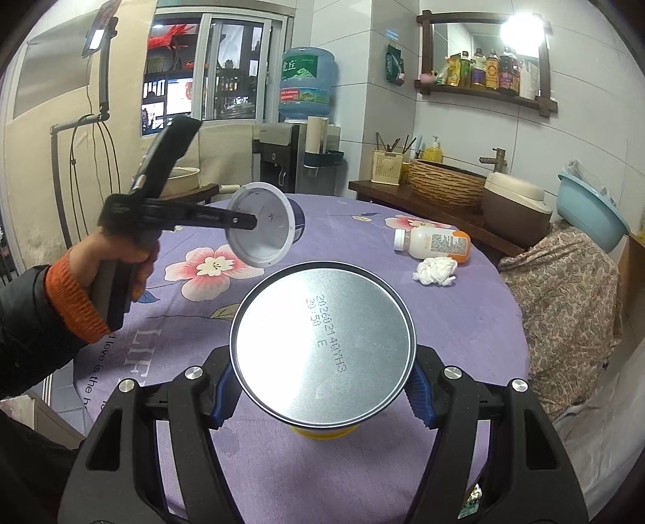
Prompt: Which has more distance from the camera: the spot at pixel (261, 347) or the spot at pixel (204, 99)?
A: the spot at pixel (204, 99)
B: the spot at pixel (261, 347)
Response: A

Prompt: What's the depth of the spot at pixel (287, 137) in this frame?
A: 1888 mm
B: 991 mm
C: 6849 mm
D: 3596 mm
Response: B

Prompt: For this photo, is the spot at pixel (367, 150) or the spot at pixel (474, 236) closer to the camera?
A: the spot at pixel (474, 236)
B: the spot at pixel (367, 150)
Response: A

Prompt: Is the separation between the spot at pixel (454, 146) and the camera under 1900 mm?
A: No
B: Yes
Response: B

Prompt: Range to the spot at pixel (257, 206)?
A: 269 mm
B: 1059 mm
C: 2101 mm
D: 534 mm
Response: A

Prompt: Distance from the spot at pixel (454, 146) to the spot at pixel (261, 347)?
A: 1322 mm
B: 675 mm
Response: A

